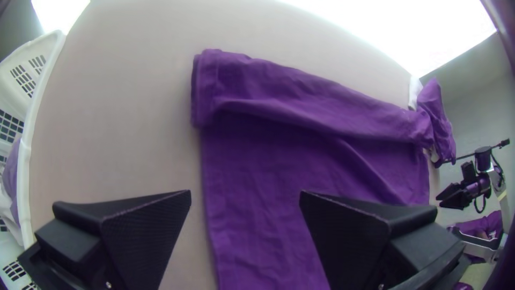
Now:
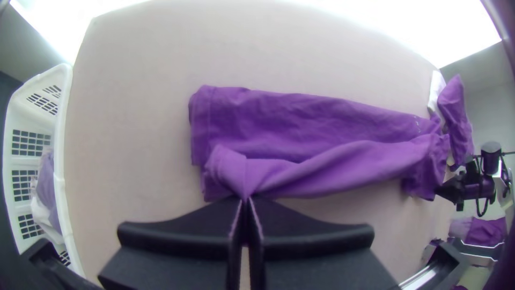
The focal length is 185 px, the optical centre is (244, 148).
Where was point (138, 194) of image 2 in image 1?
[115, 164]
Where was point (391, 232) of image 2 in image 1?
hidden
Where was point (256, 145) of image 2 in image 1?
[264, 104]
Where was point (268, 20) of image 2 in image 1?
[265, 14]
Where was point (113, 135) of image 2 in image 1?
[98, 96]
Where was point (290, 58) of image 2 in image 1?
[287, 45]
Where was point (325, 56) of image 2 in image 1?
[317, 49]
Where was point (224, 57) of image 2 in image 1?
[226, 35]
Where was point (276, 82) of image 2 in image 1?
[275, 62]
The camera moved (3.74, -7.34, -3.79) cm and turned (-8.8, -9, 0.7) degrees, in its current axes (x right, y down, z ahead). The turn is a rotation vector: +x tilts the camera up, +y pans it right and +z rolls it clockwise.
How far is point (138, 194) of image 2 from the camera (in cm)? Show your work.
Same point in image 1: (115, 164)
Lens distortion: too large to triangulate
Depth by eye: about 22.9 cm
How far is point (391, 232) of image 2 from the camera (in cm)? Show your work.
Same point in image 1: hidden, so can't triangulate
Depth by eye: about 28.3 cm
